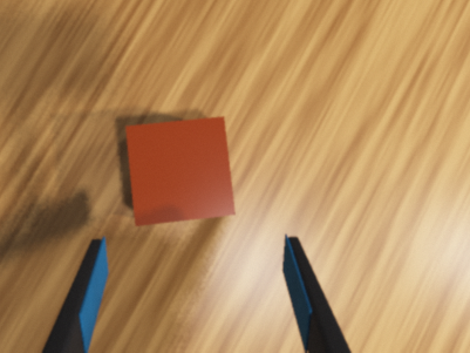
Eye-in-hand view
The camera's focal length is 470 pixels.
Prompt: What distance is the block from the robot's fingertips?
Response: Roughly 49 mm.

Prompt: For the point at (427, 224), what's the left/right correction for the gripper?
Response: Right 126 mm.

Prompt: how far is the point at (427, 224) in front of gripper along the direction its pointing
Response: Roughly 77 mm.

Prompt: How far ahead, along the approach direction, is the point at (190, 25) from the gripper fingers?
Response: Roughly 125 mm.

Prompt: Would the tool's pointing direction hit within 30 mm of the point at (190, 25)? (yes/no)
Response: No.

